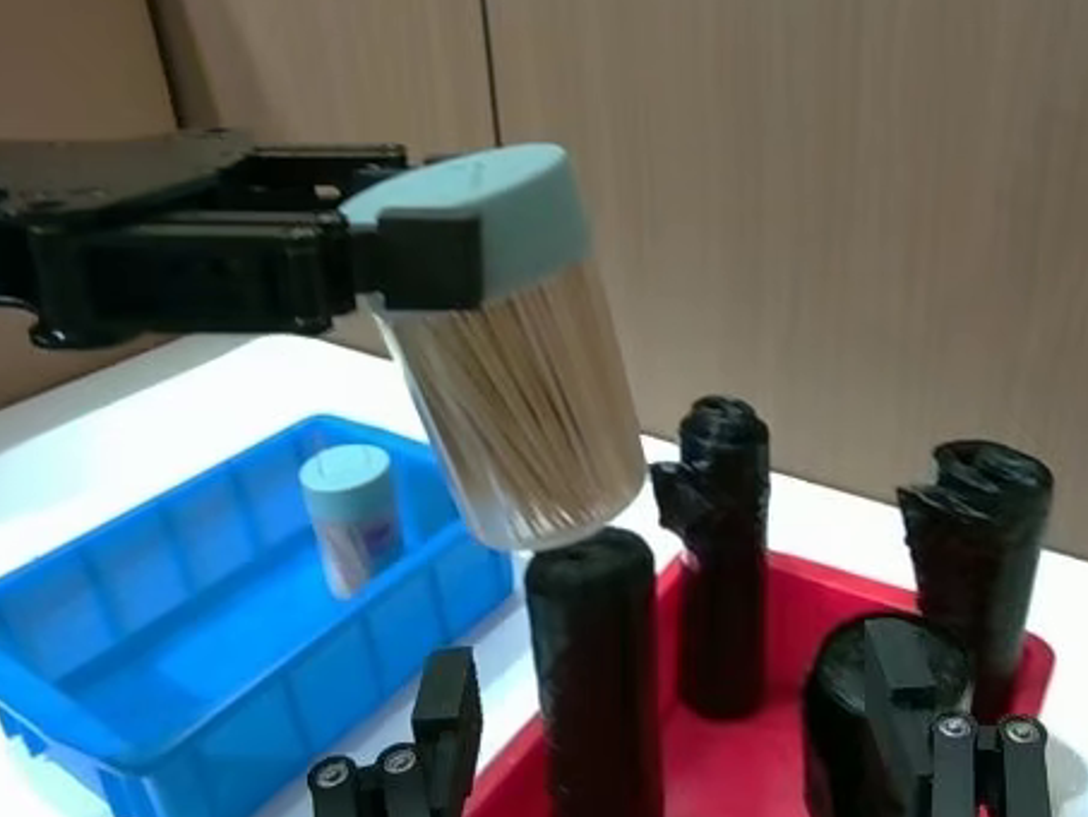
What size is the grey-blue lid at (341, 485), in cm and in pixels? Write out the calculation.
True size: about 4.6 cm
Edges: (304, 491), (389, 478)
Size in the image = sqrt((389 - 304)^2 + (491 - 478)^2) = 86 px
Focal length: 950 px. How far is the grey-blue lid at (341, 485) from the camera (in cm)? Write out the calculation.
Depth = focal length * true size / size in the image = 950 * 4.6 / 86 = 50.8 cm
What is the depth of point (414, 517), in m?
0.59
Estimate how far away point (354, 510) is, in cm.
51.7
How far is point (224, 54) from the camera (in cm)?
81.3
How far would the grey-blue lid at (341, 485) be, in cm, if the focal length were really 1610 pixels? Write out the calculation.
Depth = focal length * true size / size in the image = 1610 * 4.6 / 86 = 86.1 cm
